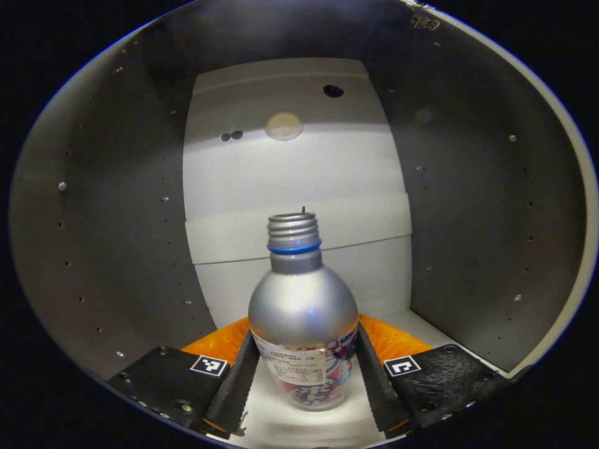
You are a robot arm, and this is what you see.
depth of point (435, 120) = 15 cm
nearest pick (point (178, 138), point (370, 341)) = point (370, 341)
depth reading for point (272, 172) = 26 cm
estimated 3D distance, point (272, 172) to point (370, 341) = 24 cm
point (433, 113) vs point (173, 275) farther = point (173, 275)
